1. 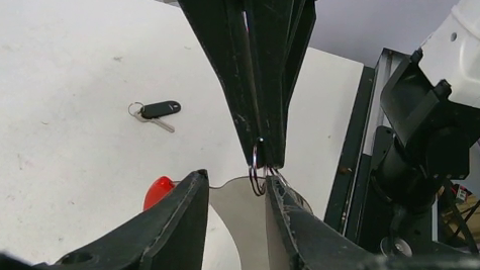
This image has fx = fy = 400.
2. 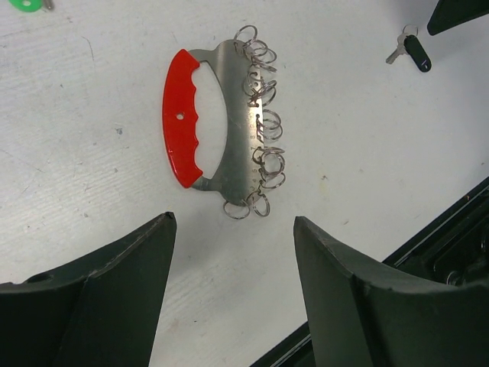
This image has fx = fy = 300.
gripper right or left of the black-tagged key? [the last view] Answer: left
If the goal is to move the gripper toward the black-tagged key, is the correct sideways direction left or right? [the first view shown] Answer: left
